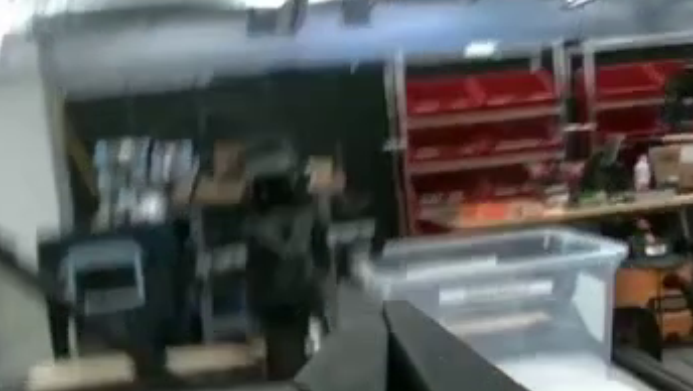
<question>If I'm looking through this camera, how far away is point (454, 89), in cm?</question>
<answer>about 436.0 cm</answer>
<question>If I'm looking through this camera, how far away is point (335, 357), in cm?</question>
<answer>about 8.1 cm</answer>
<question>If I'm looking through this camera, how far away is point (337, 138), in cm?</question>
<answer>about 422.3 cm</answer>
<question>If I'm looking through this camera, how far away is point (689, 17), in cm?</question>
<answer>about 477.4 cm</answer>
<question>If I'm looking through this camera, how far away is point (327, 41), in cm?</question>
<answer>about 439.6 cm</answer>
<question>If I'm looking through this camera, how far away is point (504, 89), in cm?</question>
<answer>about 437.5 cm</answer>
